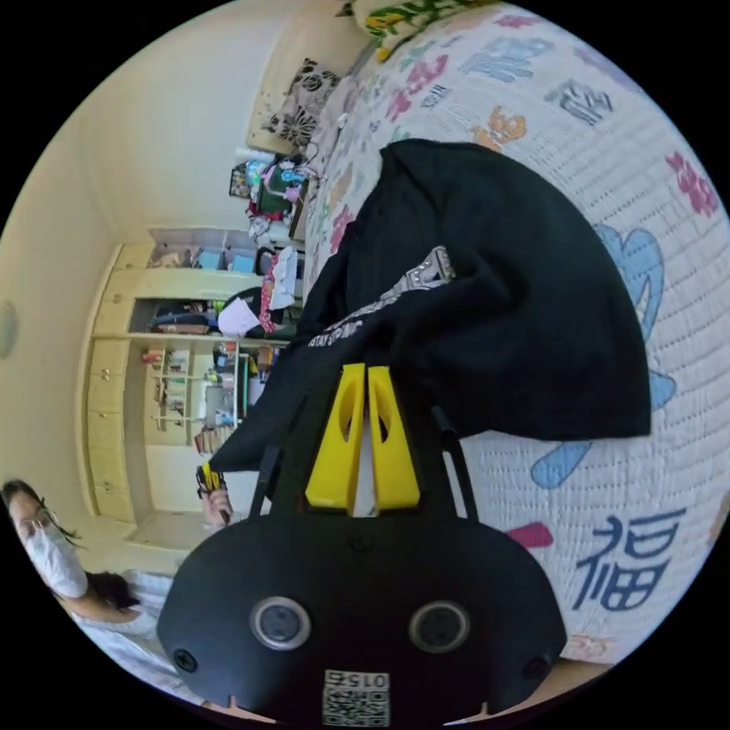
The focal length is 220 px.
distant one of pixel (x=413, y=482), pixel (x=211, y=351) ... Pixel (x=211, y=351)
pixel (x=356, y=186) depth from viewpoint ... 39 cm
deeper of pixel (x=267, y=353) and pixel (x=295, y=192) ... Pixel (x=267, y=353)
farther one between pixel (x=369, y=295) and pixel (x=234, y=333) ... Pixel (x=234, y=333)
3D distance between pixel (x=356, y=186) and pixel (x=295, y=192) ... 130 cm
